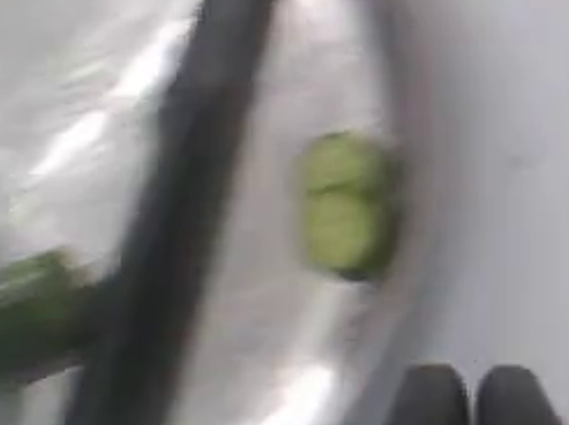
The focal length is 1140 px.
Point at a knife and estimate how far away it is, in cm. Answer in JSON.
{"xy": [117, 412], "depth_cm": 33.5}
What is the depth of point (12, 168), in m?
0.359
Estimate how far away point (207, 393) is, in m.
0.336
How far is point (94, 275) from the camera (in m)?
0.346
